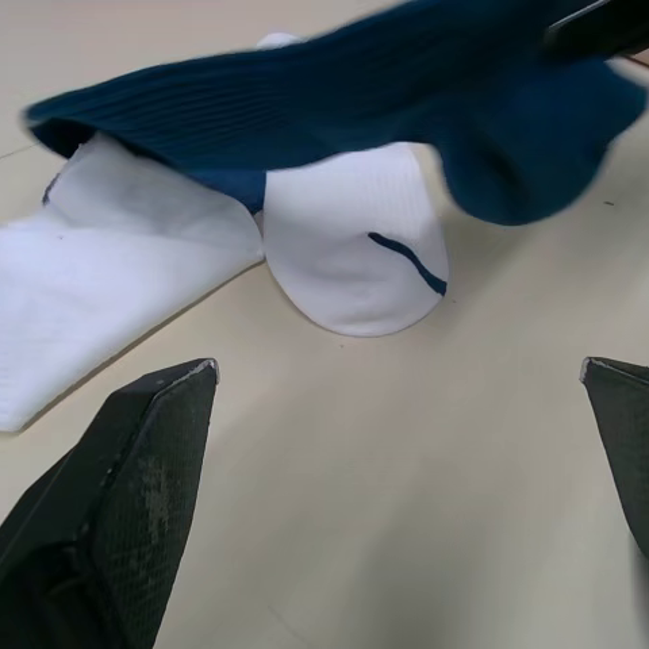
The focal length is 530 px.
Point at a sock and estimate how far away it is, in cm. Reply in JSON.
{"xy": [422, 70], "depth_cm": 13.4}
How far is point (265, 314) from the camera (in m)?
0.216
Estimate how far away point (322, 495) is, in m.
0.169
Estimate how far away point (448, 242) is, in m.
0.253
